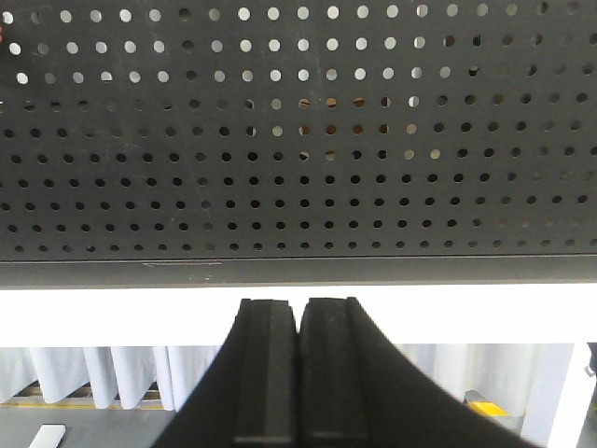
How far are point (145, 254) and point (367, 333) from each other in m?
0.245

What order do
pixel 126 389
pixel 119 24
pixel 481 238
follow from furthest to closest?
pixel 126 389, pixel 481 238, pixel 119 24

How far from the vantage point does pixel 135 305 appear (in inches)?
12.31

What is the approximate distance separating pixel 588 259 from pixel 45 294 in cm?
37.0

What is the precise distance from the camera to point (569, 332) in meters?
0.302

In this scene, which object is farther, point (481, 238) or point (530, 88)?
point (481, 238)

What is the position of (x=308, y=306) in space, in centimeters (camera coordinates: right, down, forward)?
(0.2, 2.3, 10.7)

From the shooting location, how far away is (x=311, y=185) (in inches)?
11.41

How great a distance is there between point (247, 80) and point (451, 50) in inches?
4.48

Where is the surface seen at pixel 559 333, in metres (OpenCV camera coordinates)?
(0.169, 0.081, 0.302)

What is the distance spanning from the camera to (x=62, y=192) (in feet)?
0.958

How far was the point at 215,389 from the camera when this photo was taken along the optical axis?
0.256 ft

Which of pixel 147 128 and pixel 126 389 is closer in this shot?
pixel 147 128

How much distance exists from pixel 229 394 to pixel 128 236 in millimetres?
250

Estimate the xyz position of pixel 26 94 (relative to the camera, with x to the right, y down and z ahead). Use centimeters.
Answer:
(-15.5, -6.5, 26.7)

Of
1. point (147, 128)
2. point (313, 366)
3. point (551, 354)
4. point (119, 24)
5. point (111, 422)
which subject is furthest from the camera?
point (111, 422)

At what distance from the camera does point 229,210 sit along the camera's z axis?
0.974 ft

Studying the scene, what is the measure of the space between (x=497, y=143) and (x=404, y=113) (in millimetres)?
60

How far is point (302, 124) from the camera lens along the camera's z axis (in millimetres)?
273

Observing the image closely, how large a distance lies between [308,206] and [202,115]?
0.282 feet

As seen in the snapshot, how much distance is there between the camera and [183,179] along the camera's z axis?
0.944 ft

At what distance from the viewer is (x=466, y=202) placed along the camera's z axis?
294 millimetres

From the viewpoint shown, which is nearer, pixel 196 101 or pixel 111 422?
pixel 196 101
